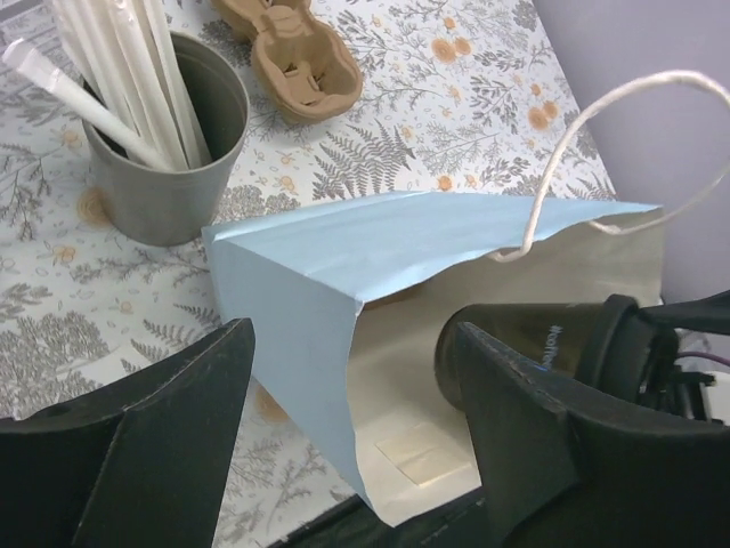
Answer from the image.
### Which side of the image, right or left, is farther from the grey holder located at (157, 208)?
Right

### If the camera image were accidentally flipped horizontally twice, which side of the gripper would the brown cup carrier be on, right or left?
Left

